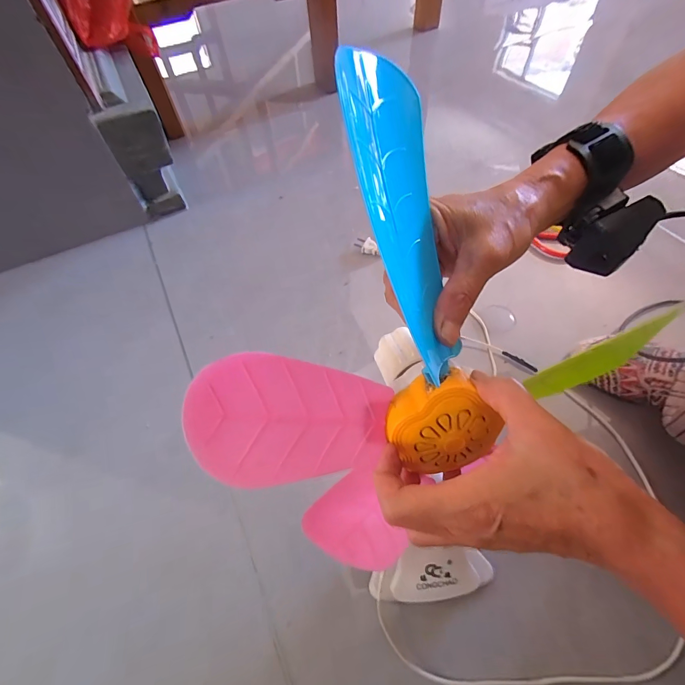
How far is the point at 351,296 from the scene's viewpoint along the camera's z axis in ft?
1.73

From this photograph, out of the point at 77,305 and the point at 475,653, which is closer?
the point at 475,653

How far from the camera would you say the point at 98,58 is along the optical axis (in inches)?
22.75

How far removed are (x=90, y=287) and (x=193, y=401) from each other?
1.687 feet

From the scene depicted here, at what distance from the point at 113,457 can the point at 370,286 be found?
401 millimetres

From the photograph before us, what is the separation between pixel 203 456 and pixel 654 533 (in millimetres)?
219

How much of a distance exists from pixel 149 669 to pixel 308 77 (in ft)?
6.89

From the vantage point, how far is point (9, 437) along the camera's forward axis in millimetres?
432

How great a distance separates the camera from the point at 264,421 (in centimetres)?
20.8

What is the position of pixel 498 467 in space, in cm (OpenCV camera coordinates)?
(7.8, 6.2, 17.7)

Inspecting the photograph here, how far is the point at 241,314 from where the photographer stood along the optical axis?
1.709ft

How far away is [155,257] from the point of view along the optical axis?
60.0 centimetres

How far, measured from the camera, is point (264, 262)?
0.57 m

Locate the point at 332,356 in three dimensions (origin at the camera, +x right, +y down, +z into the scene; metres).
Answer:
(-0.013, 0.019, 0.474)

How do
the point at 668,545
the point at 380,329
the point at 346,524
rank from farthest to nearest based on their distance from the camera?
the point at 380,329, the point at 346,524, the point at 668,545

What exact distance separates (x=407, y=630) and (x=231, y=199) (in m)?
0.69

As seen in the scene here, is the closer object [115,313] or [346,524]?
[346,524]

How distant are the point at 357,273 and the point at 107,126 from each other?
0.41 meters

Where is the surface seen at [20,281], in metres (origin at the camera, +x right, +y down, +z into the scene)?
(-0.524, -0.100, 0.576)

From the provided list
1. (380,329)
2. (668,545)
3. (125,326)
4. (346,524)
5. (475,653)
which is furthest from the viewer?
(125,326)

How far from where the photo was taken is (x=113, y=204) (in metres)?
0.63

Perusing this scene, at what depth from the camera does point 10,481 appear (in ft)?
1.31
